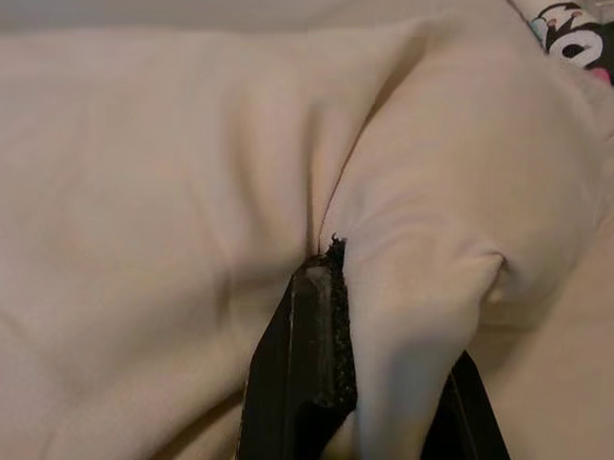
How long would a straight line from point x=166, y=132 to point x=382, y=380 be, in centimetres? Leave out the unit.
8.7
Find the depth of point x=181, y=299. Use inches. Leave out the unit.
3.3
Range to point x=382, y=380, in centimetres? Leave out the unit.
6.2
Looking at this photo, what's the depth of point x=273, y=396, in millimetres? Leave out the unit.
64
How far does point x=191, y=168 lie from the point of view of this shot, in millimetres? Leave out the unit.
107
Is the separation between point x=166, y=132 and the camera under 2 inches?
No.
